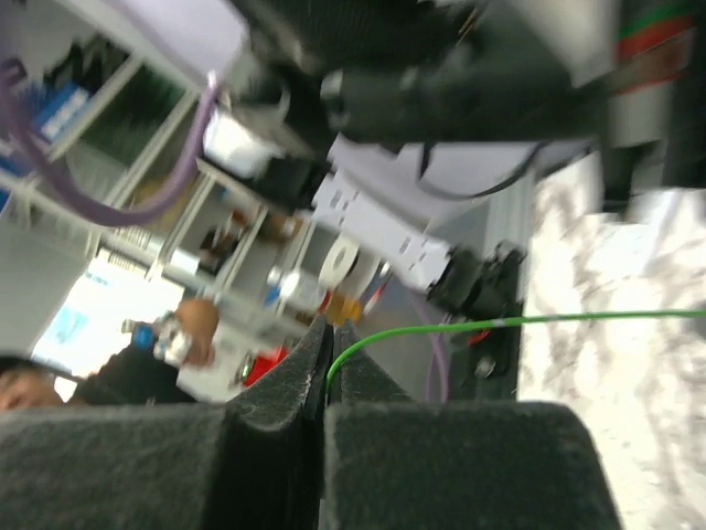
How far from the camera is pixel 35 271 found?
2.15 meters

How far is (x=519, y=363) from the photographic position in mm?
568

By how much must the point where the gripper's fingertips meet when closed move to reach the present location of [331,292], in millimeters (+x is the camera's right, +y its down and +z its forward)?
(-50, 34, 829)

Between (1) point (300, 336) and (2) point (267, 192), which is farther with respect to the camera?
(1) point (300, 336)

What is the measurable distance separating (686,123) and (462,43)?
0.07 metres

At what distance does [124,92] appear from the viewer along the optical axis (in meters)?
2.26

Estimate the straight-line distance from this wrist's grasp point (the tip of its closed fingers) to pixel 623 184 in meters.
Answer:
0.11

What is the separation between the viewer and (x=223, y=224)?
243.0 centimetres

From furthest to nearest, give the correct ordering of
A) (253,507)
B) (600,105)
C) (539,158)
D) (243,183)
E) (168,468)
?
(539,158), (243,183), (600,105), (253,507), (168,468)

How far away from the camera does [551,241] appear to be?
0.63 m

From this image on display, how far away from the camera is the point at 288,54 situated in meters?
0.17

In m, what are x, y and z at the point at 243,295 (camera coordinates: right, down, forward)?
(-0.600, 0.144, 2.293)

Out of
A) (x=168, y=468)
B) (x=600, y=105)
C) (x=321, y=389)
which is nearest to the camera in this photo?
(x=168, y=468)

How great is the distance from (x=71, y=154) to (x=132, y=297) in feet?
2.55

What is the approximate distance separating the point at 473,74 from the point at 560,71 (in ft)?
0.09

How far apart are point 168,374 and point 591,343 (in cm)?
106.4

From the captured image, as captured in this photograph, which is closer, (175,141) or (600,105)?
(600,105)

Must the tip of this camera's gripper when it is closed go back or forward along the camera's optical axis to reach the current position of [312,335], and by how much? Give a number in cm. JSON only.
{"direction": "back", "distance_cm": 2.8}

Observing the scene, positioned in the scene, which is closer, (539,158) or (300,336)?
(539,158)

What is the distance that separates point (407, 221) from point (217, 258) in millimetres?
1667

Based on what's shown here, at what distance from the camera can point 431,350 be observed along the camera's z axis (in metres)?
0.73

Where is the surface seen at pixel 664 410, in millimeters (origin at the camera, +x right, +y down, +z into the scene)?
(288, 133, 399)

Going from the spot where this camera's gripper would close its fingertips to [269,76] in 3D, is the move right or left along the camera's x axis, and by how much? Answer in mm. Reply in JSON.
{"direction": "left", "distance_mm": 33}

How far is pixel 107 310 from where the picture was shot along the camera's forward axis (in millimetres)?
2278

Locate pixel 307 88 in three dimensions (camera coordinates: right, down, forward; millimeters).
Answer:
(-22, -81, 195)

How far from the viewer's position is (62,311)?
2187 millimetres

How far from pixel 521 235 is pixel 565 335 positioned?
8.21 inches
